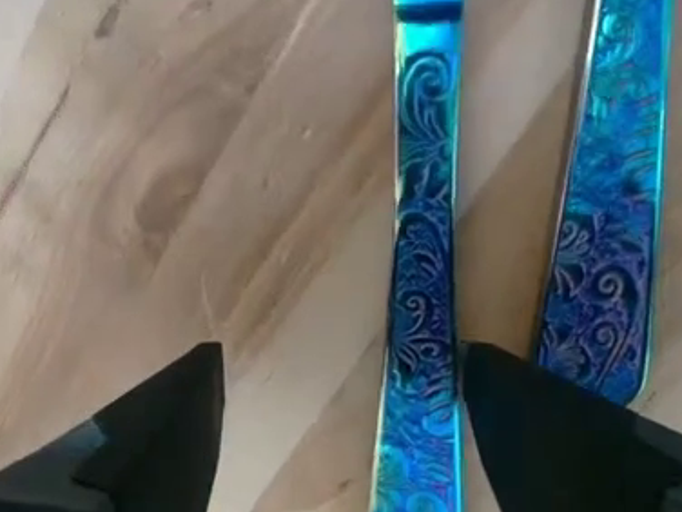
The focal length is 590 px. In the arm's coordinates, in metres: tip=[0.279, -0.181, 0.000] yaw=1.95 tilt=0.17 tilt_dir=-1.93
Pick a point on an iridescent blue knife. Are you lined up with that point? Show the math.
Iridescent blue knife: at (599, 287)
Where the gripper would land: (351, 358)
Error right in the picture ≈ 0.043 m
Error up in the picture ≈ 0.017 m
Picture right, in the arm's axes = (cos(yaw), sin(yaw)) = (cos(1.95), sin(1.95)) = (-0.370, 0.929)
Picture up, in the arm's axes = (-sin(yaw), cos(yaw)) = (-0.929, -0.370)
Move = error right · picture right + error up · picture up = 0.043 · (-0.370, 0.929) + 0.017 · (-0.929, -0.370) = (-0.032, 0.034) m
New position = tip + move = (0.279, -0.181) + (-0.032, 0.034) = (0.247, -0.147) m
Length of the move = √((-0.032)² + 0.034²) = 0.047 m
Lined up (within 0.02 m)? 0.047 ≥ 0.02, so no
